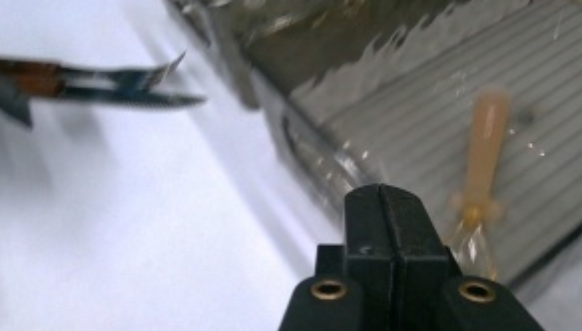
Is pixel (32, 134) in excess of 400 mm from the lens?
No
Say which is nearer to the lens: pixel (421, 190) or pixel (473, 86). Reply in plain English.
Pixel (421, 190) is nearer the lens.
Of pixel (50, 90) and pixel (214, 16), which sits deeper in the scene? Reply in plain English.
Pixel (50, 90), I'd say.
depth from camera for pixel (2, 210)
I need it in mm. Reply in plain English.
Approximately 271 mm.
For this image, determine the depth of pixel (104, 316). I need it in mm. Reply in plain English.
I'd estimate 216 mm.
